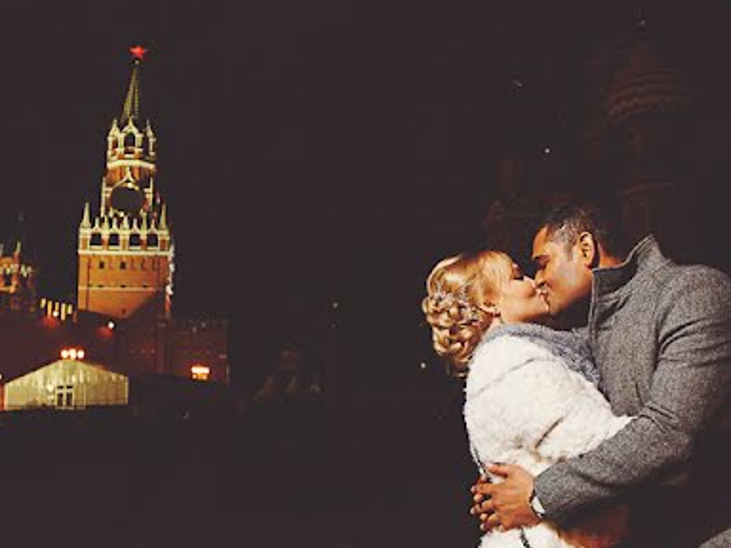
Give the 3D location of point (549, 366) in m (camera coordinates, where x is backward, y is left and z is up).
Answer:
(-2.53, -0.46, -0.24)

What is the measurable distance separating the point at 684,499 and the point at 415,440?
59.5 feet

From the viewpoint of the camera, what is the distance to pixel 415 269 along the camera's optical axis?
30.4 m

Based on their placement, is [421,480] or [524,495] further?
[421,480]

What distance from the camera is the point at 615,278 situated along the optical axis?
2880mm

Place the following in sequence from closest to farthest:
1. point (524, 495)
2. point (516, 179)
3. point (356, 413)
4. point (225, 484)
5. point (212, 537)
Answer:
1. point (524, 495)
2. point (212, 537)
3. point (225, 484)
4. point (356, 413)
5. point (516, 179)

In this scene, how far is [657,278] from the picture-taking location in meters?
2.77

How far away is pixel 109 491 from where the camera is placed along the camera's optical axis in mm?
14165

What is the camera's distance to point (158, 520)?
11333 mm

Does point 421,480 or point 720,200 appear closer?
point 421,480

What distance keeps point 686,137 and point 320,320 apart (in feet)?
41.4

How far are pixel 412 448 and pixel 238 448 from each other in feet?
14.1

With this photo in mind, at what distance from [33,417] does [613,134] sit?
673 inches

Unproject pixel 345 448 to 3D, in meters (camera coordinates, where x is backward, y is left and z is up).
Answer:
(-18.50, 0.44, -3.42)

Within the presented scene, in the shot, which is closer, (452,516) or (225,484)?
(452,516)

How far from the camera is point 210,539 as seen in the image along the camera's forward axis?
1007 centimetres

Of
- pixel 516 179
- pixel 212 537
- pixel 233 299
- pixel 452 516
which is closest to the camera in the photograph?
pixel 212 537

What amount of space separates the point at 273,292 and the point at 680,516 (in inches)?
1322

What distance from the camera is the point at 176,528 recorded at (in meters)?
10.8

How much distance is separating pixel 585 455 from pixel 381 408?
18.1 meters

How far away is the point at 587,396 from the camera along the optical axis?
8.39ft

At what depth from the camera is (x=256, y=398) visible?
20824 millimetres

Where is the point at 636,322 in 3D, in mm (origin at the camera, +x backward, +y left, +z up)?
(-2724, -734, -136)
